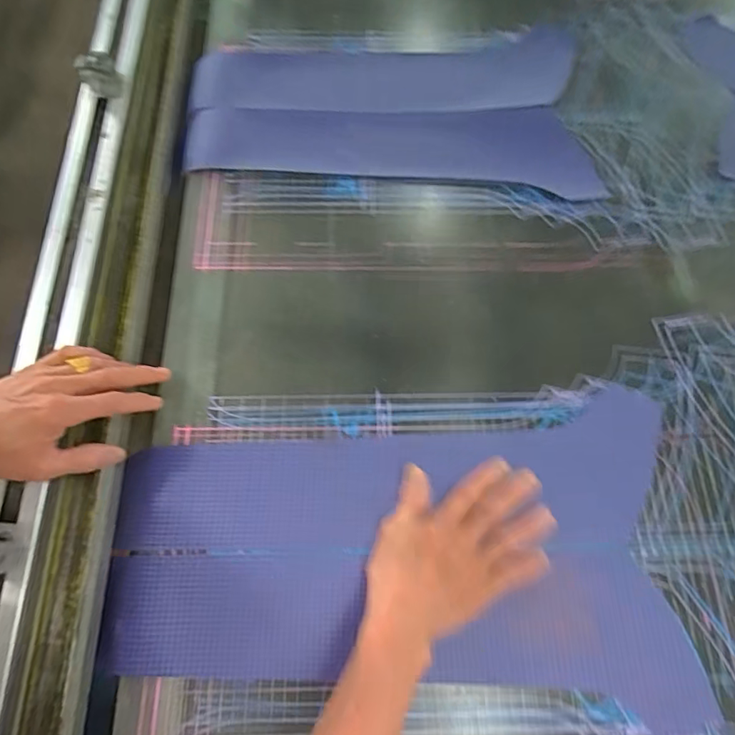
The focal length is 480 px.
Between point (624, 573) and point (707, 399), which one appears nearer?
point (624, 573)

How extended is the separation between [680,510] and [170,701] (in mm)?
448

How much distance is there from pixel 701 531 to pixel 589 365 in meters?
0.17

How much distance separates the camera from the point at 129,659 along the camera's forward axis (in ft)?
1.21

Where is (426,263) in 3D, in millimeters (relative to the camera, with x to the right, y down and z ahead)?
(61, -108, 498)

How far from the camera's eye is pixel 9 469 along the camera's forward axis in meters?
0.37

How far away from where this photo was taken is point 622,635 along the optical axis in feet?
1.26

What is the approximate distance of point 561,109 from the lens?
556 millimetres

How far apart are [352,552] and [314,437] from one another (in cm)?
10.5

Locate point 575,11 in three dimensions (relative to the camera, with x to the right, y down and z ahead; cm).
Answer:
(26.5, -45.4, 60.8)

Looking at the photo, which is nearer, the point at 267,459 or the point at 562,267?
the point at 267,459

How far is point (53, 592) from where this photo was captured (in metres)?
0.39

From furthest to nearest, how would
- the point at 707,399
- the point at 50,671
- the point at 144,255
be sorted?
the point at 144,255 → the point at 707,399 → the point at 50,671

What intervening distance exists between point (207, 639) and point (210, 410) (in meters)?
0.19

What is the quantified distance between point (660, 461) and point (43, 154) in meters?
1.91

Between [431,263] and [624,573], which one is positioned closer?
[624,573]

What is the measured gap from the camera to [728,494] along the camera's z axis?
1.389ft

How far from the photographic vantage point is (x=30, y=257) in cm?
147.6

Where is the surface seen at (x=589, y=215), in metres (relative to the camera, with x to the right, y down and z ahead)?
(0.237, -0.162, 0.510)

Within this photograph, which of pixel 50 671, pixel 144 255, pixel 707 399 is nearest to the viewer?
pixel 50 671

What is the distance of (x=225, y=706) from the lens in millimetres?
364

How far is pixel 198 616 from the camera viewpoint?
0.38 meters

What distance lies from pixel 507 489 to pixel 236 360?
0.28 meters
